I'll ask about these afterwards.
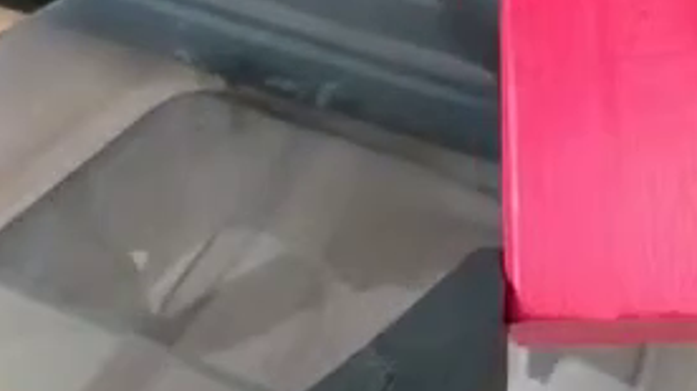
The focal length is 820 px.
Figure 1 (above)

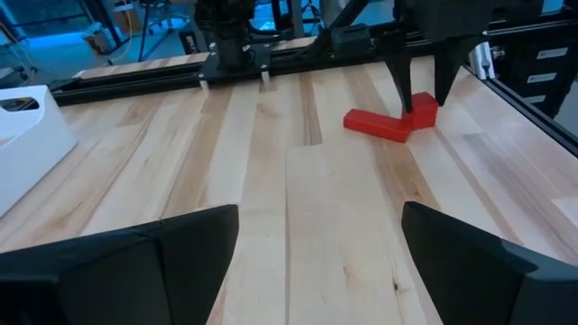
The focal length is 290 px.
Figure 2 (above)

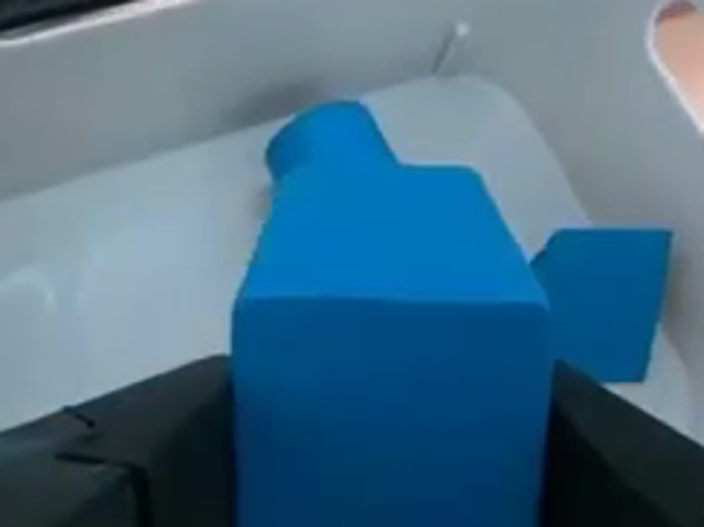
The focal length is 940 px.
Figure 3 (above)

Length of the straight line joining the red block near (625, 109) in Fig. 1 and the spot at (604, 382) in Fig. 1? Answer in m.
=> Approx. 0.135 meters.
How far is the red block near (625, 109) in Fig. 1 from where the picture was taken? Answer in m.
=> Approx. 0.095 meters.
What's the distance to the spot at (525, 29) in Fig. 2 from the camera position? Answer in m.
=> Approx. 0.469 meters.
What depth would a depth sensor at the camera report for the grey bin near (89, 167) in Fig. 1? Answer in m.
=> Approx. 0.265 meters.
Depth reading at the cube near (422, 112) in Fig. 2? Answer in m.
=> Approx. 0.326 meters.
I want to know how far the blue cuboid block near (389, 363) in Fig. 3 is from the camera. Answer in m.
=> Approx. 0.089 meters.
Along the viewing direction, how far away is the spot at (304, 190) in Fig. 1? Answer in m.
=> Approx. 0.261 meters.
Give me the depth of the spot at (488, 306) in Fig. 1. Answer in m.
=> Approx. 0.086 meters.
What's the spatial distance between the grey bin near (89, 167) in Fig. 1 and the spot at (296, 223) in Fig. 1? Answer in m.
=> Approx. 0.064 meters.
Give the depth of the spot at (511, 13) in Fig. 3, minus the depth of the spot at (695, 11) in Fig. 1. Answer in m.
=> 0.149 meters.
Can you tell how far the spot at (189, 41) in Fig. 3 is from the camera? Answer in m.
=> Approx. 0.207 meters.
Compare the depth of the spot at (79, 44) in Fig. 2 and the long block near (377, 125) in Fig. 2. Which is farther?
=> The spot at (79, 44) in Fig. 2.
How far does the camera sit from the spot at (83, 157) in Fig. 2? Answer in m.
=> Approx. 0.386 meters.
